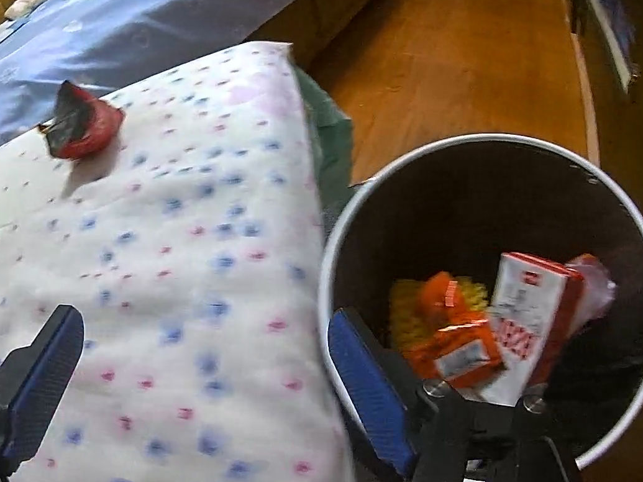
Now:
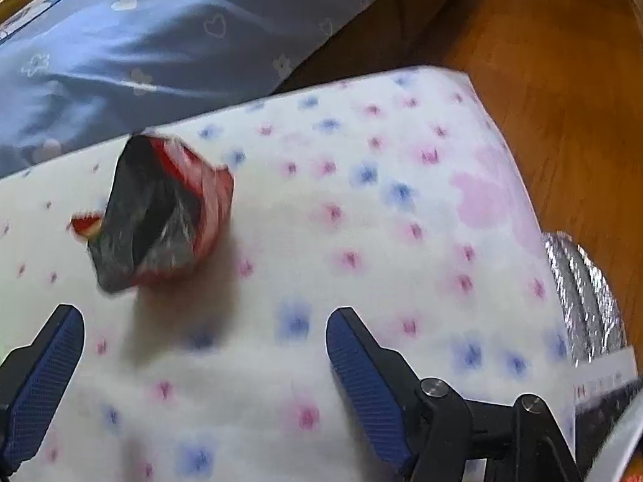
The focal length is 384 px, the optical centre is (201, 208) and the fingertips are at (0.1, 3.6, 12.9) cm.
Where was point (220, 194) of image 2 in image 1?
[114, 117]
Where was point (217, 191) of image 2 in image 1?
[113, 115]
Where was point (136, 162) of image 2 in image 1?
[69, 95]
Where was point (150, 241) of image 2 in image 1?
[75, 132]
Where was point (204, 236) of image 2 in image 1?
[99, 129]
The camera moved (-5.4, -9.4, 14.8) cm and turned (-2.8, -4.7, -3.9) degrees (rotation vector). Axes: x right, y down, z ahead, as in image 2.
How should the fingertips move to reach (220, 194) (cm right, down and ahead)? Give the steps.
In image 1: (114, 117)
Lens distortion: too large to triangulate
Depth by eye ≈ 16.9 cm
Right of the camera = (x − centre x) × depth / focal length = (220 − 201) × 16.9 / 384 = 0.8 cm
Down from the camera = (y − centre y) × depth / focal length = (194 − 208) × 16.9 / 384 = -0.6 cm
Offset = (right, down, depth) − fingertips = (0.8, -0.6, 16.9) − (0.1, 3.6, 12.9) = (0.7, -4.2, 4.0) cm
Between the fingers? no
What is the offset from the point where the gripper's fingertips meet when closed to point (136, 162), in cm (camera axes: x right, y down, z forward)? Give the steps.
In image 1: (69, 95)
Lens distortion: too large to triangulate
Depth by eye ≈ 13.2 cm
Right of the camera = (x − centre x) × depth / focal length = (136 − 201) × 13.2 / 384 = -2.2 cm
Down from the camera = (y − centre y) × depth / focal length = (162 − 208) × 13.2 / 384 = -1.6 cm
Offset = (right, down, depth) − fingertips = (-2.2, -1.6, 13.2) − (0.1, 3.6, 12.9) = (-2.3, -5.2, 0.3) cm
Between the fingers? no
